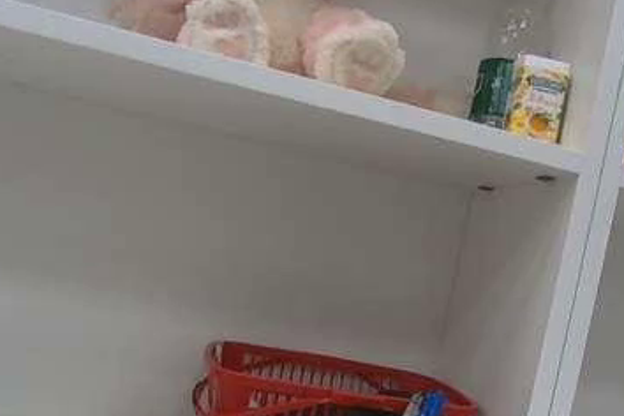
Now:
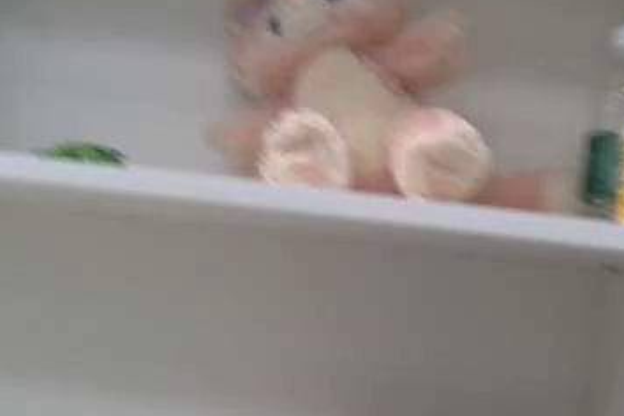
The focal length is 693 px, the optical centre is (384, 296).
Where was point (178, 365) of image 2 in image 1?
[50, 246]
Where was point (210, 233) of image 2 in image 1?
[95, 111]
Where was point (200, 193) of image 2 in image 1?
[127, 50]
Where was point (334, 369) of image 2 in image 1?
[216, 262]
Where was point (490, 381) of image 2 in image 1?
[366, 284]
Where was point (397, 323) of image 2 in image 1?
[282, 222]
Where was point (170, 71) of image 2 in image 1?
out of view
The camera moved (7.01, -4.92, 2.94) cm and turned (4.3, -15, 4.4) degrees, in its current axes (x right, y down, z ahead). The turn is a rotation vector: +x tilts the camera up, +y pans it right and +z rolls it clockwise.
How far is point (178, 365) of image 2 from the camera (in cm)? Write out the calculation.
Same point in image 1: (50, 246)
Lens distortion: small
With the camera's turn undone = (50, 246) rotated by (-4.3, 15, -4.4) degrees = (252, 317)
Parallax in x = 252 - 178 = 74 px
Pixels from centre = 252 - 384 = -132 px
Depth = (focal length * move right - pixels from centre * move ahead) / parallax = (693 * 7.01 - (-132) * 2.94) / 74 = (4857.93 - (-388.08)) / 74 = 5246.01 / 74 = 70.9 cm
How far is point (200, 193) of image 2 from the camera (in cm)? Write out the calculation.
Same point in image 1: (127, 50)
Lens distortion: small
With the camera's turn undone = (127, 50) rotated by (-4.3, 15, -4.4) degrees = (308, 132)
Parallax in x = 308 - 200 = 108 px
Pixels from centre = 308 - 384 = -76 px
Depth = (focal length * move right - pixels from centre * move ahead) / parallax = (693 * 7.01 - (-76) * 2.94) / 108 = (4857.93 - (-223.44)) / 108 = 5081.37 / 108 = 47.0 cm
